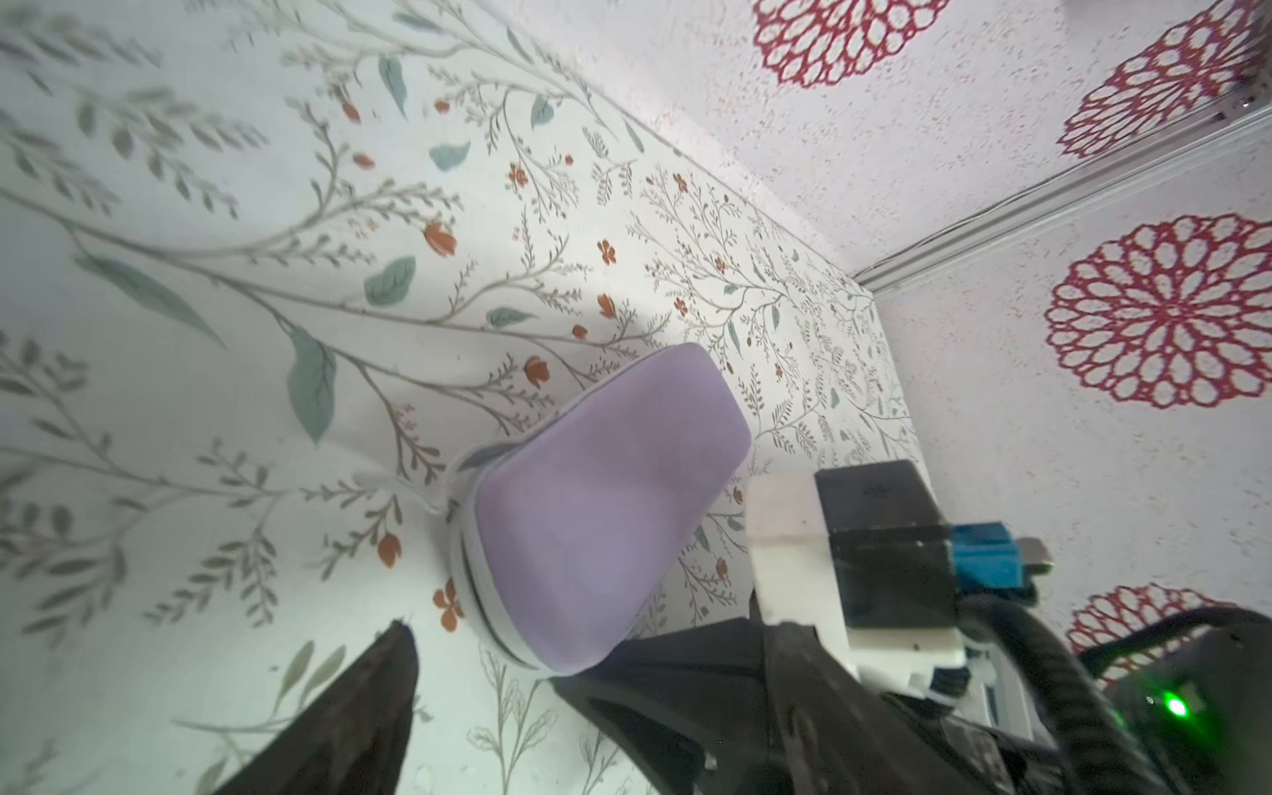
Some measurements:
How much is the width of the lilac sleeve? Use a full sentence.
The span of the lilac sleeve from edge to edge is 0.071 meters.

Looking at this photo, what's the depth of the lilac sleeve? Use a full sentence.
The z-distance from the camera to the lilac sleeve is 0.162 meters.

